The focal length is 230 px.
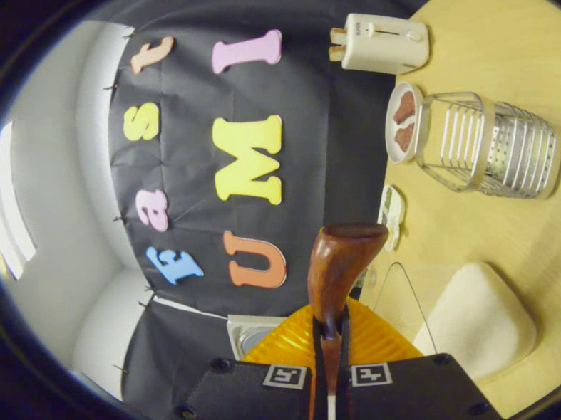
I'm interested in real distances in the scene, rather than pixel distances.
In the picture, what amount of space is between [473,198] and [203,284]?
1.219 meters

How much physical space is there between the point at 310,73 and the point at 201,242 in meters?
0.912

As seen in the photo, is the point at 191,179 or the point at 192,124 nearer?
the point at 192,124

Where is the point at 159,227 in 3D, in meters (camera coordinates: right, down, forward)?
(-0.643, 0.100, 1.068)

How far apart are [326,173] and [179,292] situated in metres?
1.134

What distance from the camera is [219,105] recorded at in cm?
75.2

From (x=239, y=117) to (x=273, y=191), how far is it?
1.106ft

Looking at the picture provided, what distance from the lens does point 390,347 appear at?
6.9 cm

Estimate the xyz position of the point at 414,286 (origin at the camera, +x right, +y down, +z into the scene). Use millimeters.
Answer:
(265, 181, 381)

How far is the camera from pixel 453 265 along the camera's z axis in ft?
0.816

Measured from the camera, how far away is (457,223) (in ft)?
0.818

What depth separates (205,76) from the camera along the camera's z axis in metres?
0.705

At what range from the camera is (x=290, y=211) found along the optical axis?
2.782 ft

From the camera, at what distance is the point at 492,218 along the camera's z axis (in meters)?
0.168

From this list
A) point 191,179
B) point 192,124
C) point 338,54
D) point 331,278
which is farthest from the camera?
point 191,179

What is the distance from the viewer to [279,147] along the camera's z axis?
75.8cm

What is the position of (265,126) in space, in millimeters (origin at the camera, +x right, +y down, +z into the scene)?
(-62, -326, 743)

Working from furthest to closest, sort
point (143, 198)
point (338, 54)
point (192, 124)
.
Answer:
1. point (143, 198)
2. point (192, 124)
3. point (338, 54)

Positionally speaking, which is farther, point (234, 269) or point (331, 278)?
point (234, 269)

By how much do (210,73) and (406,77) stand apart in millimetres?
688

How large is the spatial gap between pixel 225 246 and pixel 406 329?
81.8cm

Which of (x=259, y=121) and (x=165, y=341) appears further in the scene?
(x=165, y=341)

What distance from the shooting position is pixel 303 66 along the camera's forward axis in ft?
1.978
